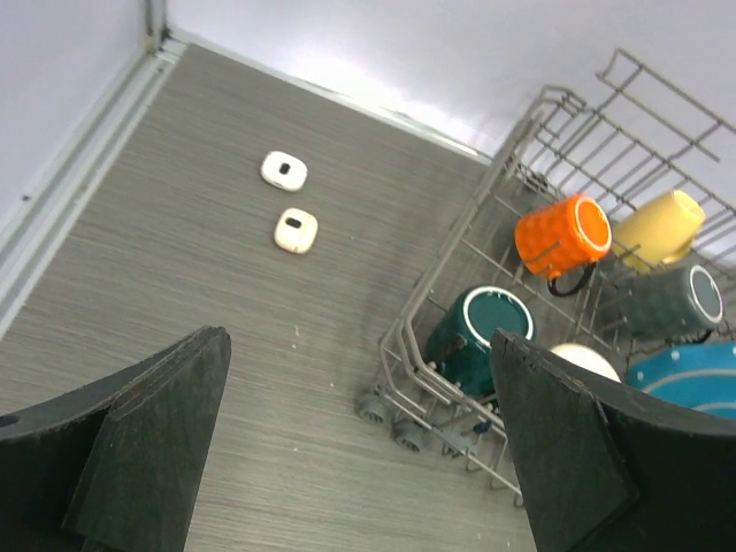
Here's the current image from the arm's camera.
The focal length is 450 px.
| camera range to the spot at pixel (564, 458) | 9.4 centimetres |
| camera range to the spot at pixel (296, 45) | 64.8 centimetres |
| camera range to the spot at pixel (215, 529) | 37.1 centimetres |
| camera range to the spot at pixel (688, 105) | 63.0 centimetres |
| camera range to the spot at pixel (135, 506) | 8.8 centimetres |
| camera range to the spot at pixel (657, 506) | 6.5 centimetres |
